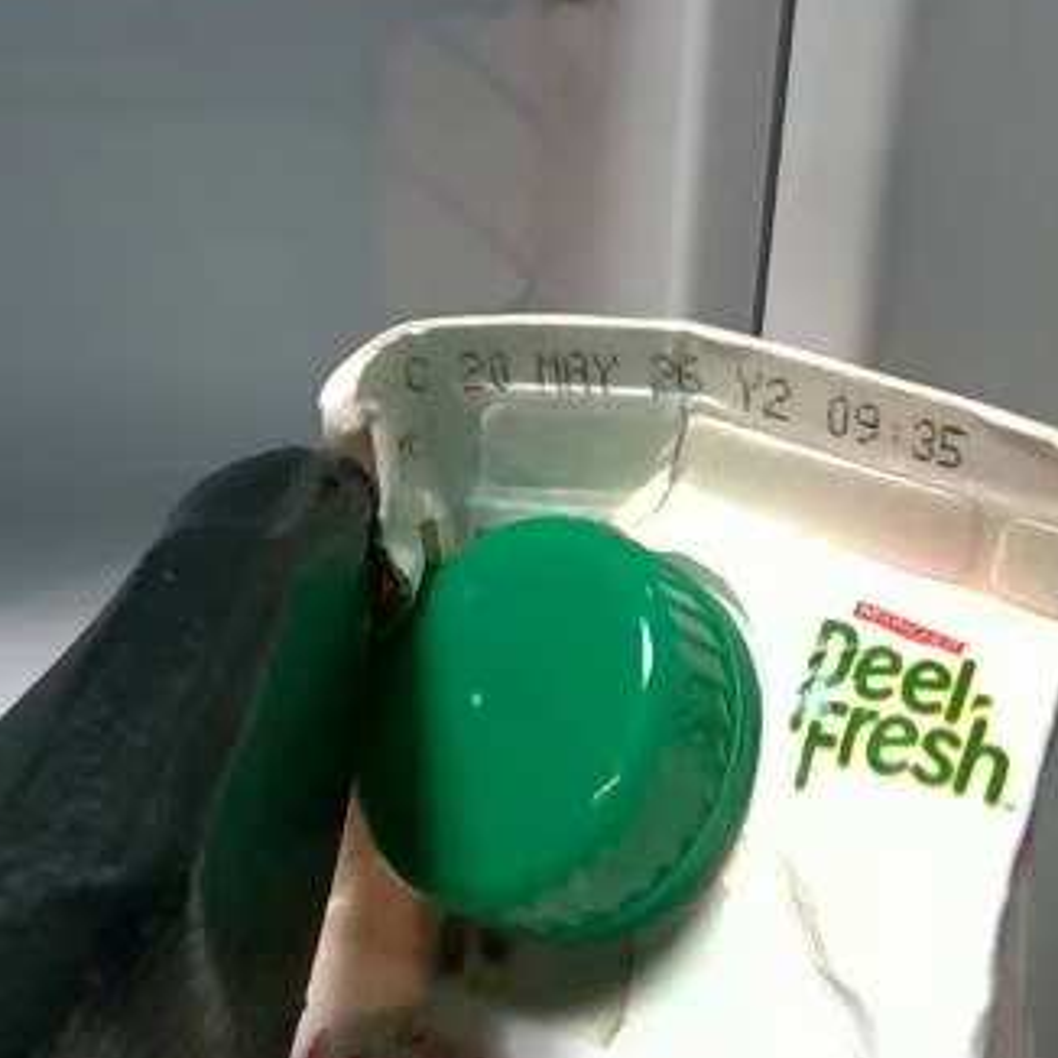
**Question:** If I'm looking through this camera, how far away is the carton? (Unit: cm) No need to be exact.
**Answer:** 9 centimeters

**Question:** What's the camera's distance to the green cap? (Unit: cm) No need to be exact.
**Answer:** 8 centimeters

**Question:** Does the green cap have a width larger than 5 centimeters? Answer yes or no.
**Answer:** No

